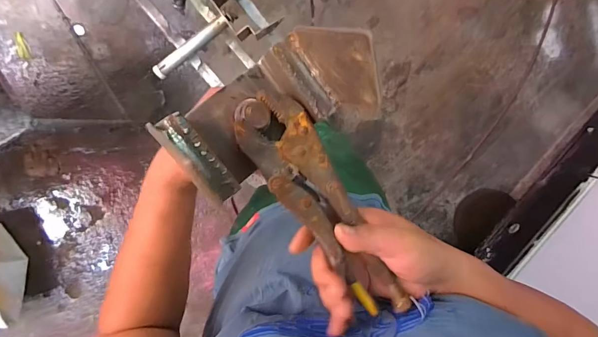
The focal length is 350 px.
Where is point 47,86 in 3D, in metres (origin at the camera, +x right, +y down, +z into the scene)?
(-0.994, -0.323, 1.370)

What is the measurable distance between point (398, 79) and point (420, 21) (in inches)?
10.08

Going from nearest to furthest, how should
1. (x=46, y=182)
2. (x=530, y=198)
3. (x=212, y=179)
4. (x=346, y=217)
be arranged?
1. (x=212, y=179)
2. (x=346, y=217)
3. (x=530, y=198)
4. (x=46, y=182)

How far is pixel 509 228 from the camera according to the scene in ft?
4.028

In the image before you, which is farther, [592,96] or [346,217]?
[592,96]

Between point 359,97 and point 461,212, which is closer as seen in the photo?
point 359,97

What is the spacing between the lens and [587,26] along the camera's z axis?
1.533m

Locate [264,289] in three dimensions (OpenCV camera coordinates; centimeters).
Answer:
(-3.9, 13.7, 39.2)

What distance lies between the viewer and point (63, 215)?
4.726 feet

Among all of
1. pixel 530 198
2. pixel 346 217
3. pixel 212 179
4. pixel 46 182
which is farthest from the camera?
pixel 46 182

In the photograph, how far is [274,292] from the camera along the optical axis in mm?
387

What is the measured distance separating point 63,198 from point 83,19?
0.709m

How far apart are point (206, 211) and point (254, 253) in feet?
3.436

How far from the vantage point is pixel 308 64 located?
11.60 inches

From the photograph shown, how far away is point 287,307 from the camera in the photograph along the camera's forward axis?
1.187 feet

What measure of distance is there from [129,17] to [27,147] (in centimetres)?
65.7

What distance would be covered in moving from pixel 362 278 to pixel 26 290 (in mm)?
1626

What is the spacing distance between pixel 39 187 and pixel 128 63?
2.063 ft

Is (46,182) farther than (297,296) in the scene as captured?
Yes

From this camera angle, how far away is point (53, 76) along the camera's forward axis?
136.7cm

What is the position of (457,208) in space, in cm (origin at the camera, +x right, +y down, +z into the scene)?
(70.8, 17.6, 153.6)

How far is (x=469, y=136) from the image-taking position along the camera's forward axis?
5.047 feet

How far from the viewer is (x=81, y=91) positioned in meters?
1.399
